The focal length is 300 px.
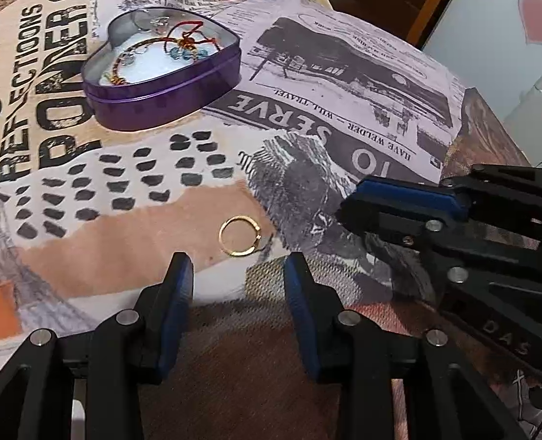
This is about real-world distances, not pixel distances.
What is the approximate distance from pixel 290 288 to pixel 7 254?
0.399 ft

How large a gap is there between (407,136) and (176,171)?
14.7cm

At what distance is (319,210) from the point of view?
0.495ft

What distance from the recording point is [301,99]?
0.596 ft

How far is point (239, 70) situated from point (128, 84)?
0.264 ft

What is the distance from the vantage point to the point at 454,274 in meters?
0.086

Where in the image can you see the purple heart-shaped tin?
(161, 70)

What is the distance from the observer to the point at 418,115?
19.3 centimetres

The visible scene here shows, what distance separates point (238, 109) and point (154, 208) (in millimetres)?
81

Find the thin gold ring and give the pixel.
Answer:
(239, 236)

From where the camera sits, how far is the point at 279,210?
0.481 ft

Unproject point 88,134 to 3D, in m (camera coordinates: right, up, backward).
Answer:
(-0.109, 0.050, -0.150)

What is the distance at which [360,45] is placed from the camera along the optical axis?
0.231 m

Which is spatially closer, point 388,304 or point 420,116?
point 388,304

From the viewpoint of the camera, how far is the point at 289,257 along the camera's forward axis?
118 mm

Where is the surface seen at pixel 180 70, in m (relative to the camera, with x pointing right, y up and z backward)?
(-0.047, 0.080, -0.141)

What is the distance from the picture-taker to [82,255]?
4.25 inches

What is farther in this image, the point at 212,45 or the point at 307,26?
the point at 307,26

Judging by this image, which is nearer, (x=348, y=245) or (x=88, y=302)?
(x=88, y=302)
